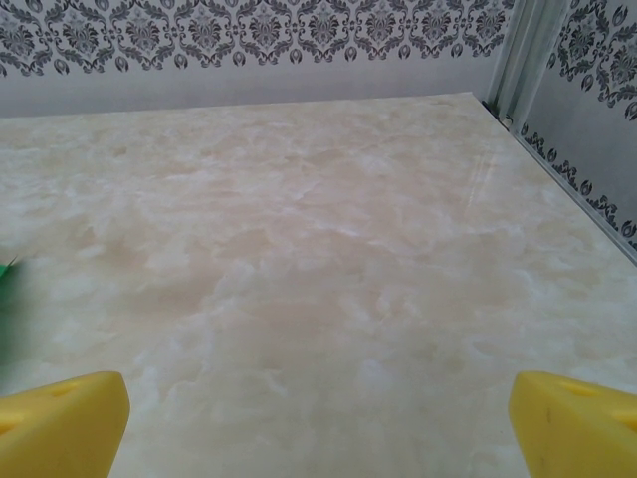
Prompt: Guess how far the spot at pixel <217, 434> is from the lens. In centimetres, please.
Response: 17.4 centimetres.

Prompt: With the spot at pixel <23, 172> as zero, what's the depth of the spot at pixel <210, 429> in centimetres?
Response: -13.4 centimetres.

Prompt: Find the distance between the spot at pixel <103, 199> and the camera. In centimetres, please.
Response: 29.0 centimetres.

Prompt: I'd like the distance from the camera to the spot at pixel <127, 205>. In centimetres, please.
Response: 28.5 centimetres.

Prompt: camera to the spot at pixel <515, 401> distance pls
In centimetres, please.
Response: 9.2 centimetres.

